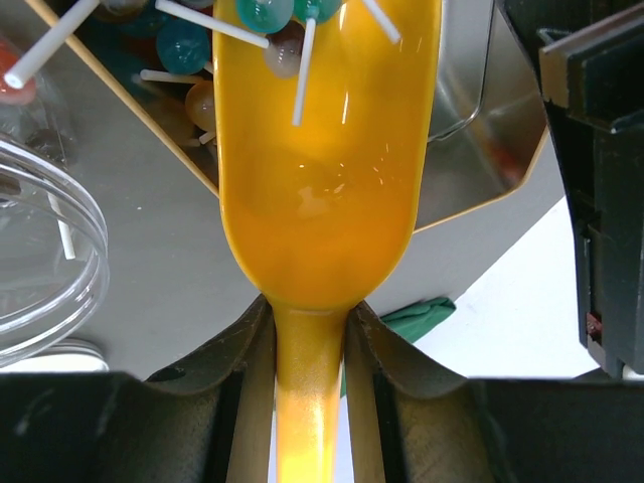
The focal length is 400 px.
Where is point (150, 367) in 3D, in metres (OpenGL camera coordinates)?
(-0.137, -0.098, -0.314)

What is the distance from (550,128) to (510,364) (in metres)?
0.57

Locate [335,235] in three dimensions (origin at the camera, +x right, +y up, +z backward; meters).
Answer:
(0.004, 0.003, -0.118)

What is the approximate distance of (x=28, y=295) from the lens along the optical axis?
0.19 metres

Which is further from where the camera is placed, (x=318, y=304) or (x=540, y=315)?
(x=540, y=315)

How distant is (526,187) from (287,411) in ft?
1.21

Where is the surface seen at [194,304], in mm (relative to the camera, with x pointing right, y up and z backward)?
(-87, -41, -271)

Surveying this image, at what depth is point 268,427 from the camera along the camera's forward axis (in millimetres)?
109

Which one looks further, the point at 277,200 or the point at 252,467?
the point at 277,200

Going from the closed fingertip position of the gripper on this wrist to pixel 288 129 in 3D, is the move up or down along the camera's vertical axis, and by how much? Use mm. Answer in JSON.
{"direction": "up", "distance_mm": 54}

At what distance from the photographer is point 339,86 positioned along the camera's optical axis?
0.12 meters

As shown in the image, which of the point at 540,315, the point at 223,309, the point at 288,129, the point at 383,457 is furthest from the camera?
the point at 540,315

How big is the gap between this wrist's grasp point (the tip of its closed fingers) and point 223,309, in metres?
0.17

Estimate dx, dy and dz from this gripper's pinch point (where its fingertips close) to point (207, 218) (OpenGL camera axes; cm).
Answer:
(-5.7, 3.4, -5.9)

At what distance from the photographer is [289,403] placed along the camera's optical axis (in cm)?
12.6

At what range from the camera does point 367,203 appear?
117 mm

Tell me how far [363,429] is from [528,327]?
557mm

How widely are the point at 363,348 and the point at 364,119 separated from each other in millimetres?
65

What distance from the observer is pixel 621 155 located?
0.210 feet

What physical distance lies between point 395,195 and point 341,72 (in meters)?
0.04

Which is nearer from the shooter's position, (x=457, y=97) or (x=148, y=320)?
(x=457, y=97)

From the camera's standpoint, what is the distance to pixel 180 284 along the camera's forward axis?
0.798 feet

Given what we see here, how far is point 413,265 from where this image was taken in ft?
1.37

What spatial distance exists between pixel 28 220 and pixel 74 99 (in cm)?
6.0

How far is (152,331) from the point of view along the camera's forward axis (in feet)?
0.89

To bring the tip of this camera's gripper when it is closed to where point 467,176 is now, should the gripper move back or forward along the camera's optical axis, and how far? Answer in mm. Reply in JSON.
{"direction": "forward", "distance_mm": 49}

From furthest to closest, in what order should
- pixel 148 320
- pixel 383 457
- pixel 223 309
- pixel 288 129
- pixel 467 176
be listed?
pixel 223 309 → pixel 148 320 → pixel 467 176 → pixel 288 129 → pixel 383 457
